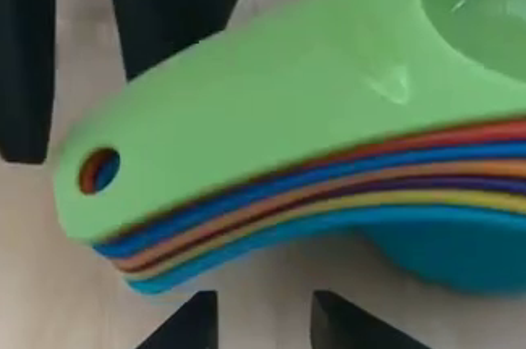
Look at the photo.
<question>How much must you move, and which ways, to put your fingers on the handles at (x=193, y=207) in inches? Return JSON. Use signs: + is right and up and forward.</question>
<answer>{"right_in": -0.6, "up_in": 1.0, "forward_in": -0.2}</answer>
